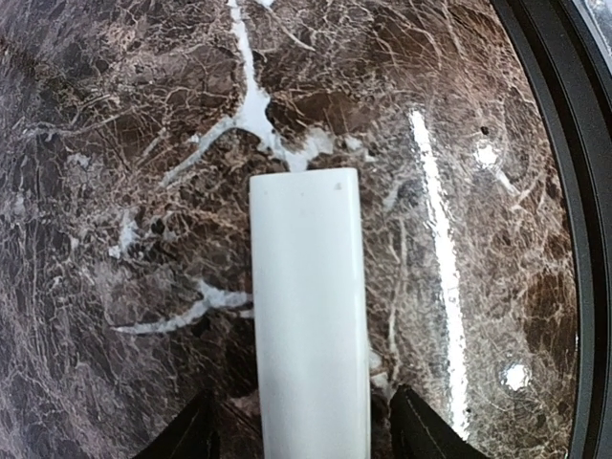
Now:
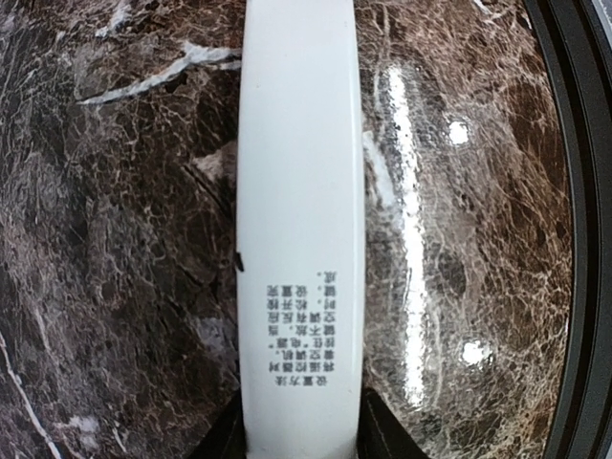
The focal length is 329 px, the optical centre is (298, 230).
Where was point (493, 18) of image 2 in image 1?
[521, 200]
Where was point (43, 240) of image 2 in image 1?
[109, 434]
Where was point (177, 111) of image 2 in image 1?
[207, 356]
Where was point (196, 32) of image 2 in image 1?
[209, 271]
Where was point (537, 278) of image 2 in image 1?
[534, 450]
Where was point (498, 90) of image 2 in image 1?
[517, 296]
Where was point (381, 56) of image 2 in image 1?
[397, 292]
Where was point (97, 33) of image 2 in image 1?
[110, 252]
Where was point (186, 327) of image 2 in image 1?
out of view
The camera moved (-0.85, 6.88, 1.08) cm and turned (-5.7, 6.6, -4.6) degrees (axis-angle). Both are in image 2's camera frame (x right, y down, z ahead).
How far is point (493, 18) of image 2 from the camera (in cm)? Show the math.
In image 1: (521, 200)
Lens distortion: too large to triangulate
Estimated depth ≈ 9.5 cm
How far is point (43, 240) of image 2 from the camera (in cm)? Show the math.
In image 1: (109, 434)
Lens distortion: too large to triangulate
Estimated depth ≈ 9.6 cm
